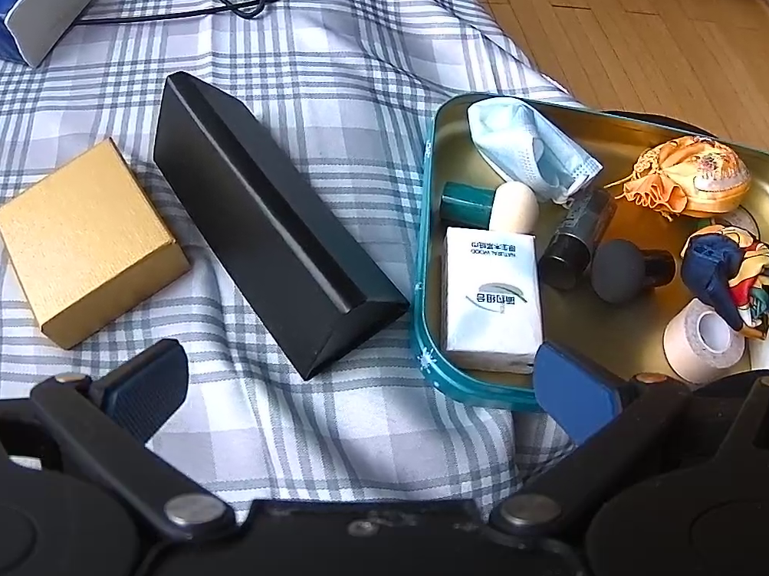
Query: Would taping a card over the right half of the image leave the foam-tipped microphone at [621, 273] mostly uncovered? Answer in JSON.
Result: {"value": "no"}
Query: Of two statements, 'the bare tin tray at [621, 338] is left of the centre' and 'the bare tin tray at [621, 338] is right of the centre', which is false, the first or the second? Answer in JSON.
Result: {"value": "the first"}
